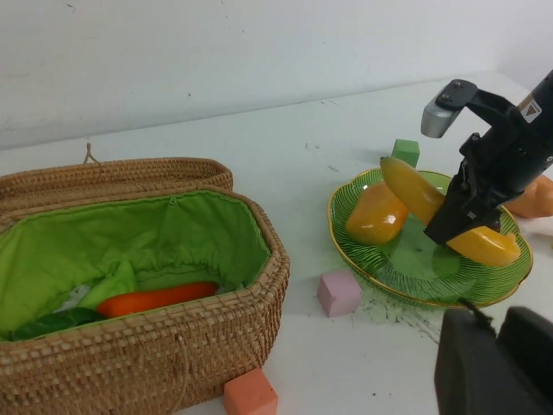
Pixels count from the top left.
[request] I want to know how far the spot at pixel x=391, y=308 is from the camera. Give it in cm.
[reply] ~58.1 centimetres.
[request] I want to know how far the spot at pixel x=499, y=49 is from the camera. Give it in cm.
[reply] ~107.7 centimetres.
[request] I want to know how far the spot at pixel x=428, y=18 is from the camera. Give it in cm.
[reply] ~93.4 centimetres.
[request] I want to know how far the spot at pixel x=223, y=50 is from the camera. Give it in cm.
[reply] ~79.3 centimetres.
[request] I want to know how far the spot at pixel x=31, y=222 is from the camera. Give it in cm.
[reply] ~45.5 centimetres.
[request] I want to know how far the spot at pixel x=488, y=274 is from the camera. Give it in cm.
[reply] ~59.9 centimetres.
